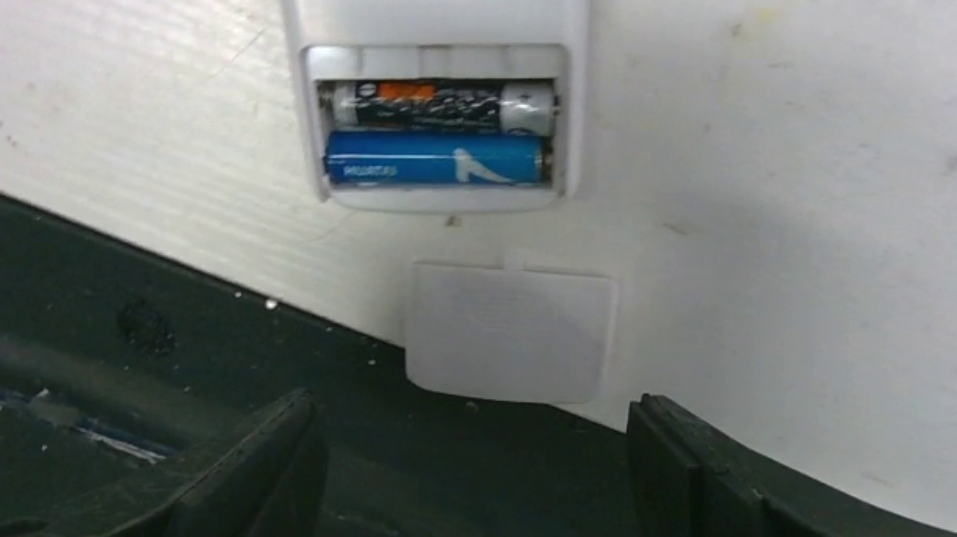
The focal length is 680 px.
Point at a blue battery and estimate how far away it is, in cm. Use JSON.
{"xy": [368, 157], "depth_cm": 13.3}
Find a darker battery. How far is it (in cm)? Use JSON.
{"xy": [371, 105], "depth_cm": 12.9}
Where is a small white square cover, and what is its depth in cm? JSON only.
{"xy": [506, 332], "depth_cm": 16.7}
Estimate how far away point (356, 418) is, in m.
0.184
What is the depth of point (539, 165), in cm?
13.2
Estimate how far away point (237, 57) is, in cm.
13.8
